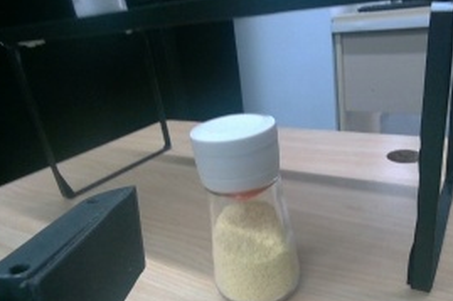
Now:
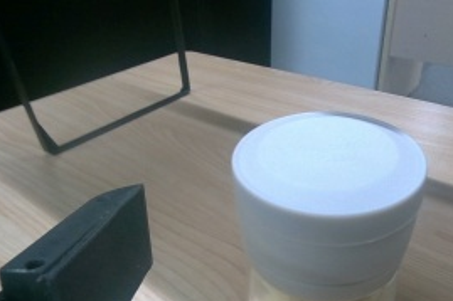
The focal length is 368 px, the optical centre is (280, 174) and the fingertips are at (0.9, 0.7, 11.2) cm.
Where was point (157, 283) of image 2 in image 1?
[156, 257]
